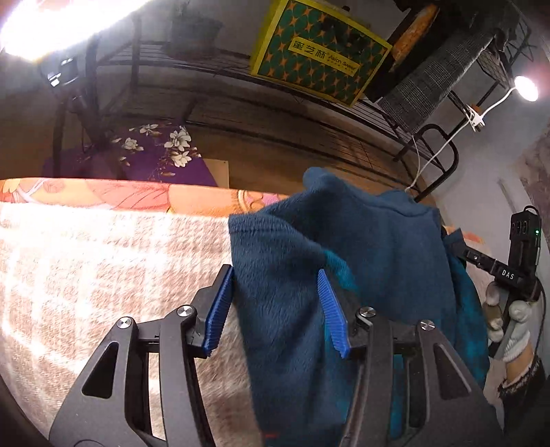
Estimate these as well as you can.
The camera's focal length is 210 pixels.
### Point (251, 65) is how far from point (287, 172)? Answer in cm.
32.9 cm

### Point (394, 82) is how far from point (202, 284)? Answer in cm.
67.9 cm

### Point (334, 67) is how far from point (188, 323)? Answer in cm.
60.2 cm

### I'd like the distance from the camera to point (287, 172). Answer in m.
0.620 m

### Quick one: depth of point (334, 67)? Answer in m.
0.435 m

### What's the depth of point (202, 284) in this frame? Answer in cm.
11.4 cm

